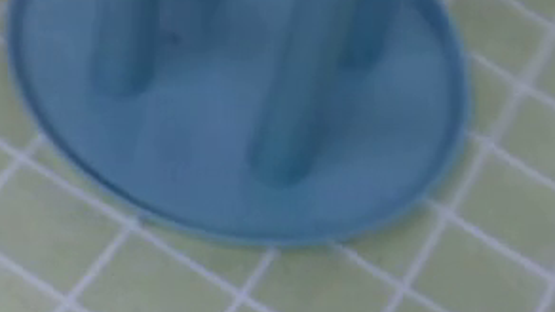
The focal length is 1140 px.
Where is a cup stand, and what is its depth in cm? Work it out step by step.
Pixel: (242, 82)
Endpoints: (10, 1), (440, 1)
Size in pixels = 440 - 10 = 430 px
True size ≈ 18.4 cm
Distance from the camera = focal length * true size / size in pixels = 1140 * 18.4 / 430 = 48.8 cm
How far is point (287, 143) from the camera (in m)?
0.425
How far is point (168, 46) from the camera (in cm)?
46.7
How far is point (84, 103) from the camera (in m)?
0.443
